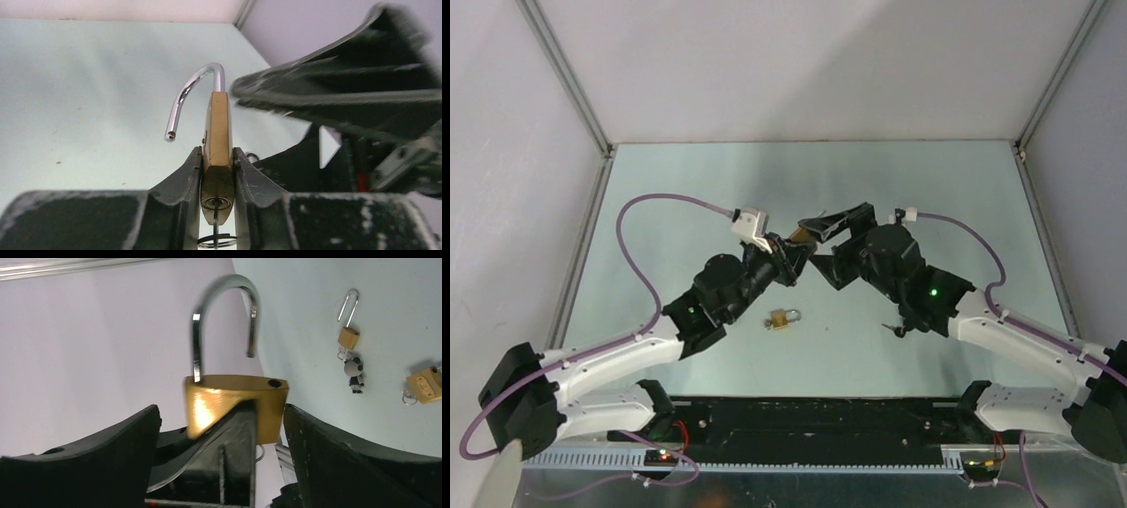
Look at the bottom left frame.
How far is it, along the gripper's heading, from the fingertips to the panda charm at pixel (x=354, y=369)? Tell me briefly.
I'd say 0.156 m.
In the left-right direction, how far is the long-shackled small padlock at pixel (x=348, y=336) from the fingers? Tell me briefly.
0.194 m right, more or less.
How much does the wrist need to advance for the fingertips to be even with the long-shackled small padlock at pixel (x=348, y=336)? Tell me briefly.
About 0.192 m.
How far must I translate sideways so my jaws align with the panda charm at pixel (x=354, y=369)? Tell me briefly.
Should be 0.206 m right.
